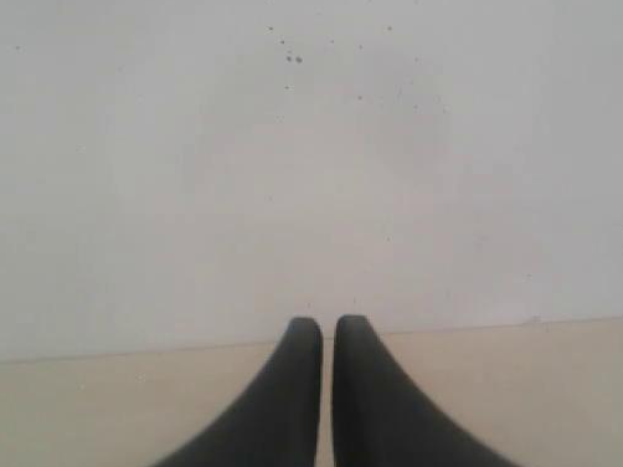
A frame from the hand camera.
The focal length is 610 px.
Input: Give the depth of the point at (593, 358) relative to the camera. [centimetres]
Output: 63.0 cm
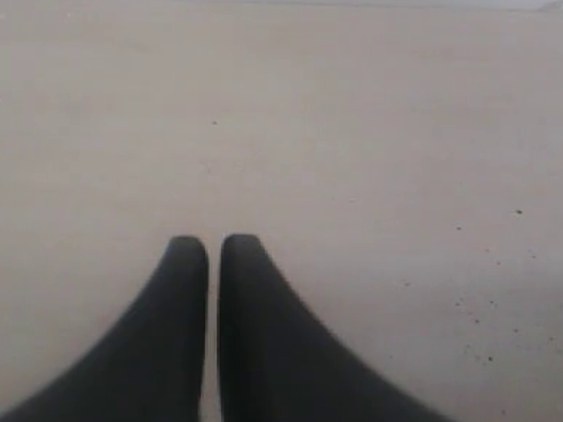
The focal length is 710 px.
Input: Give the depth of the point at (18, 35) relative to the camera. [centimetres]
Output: 55.4 cm
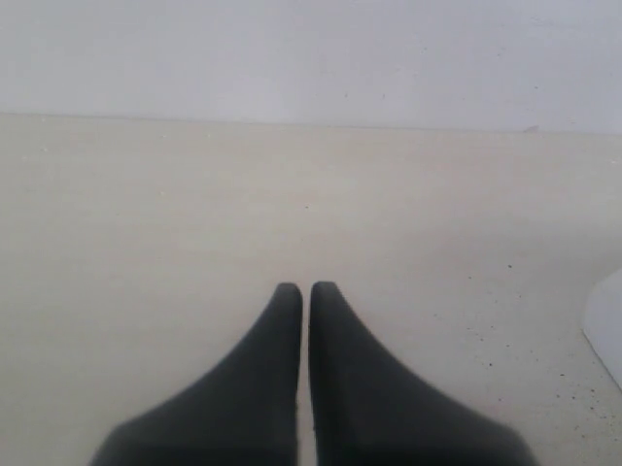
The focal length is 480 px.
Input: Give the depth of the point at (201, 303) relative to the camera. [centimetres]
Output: 34.7 cm
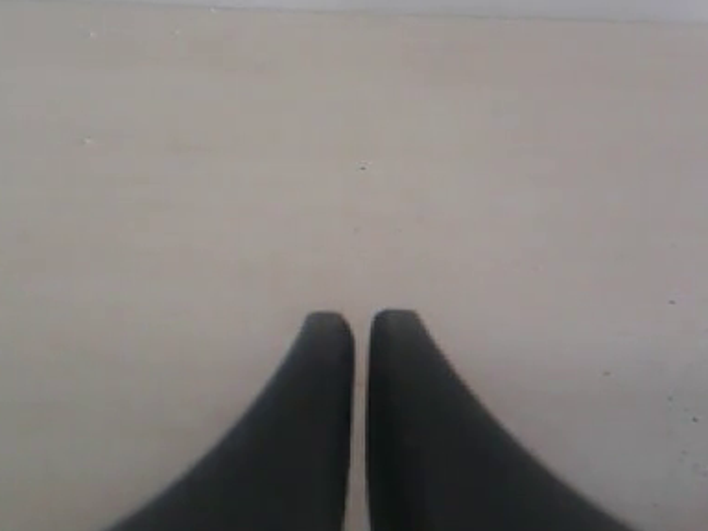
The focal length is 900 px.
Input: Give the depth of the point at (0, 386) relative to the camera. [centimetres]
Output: 34.1 cm
